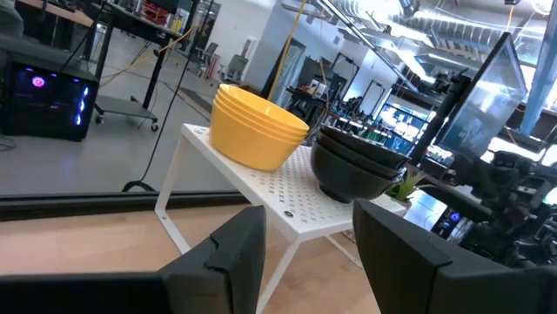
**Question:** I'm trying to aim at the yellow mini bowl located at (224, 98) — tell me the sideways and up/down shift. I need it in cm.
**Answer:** 7.1 centimetres left and 1.3 centimetres up.

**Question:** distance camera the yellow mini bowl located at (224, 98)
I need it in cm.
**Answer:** Around 30.3 centimetres.

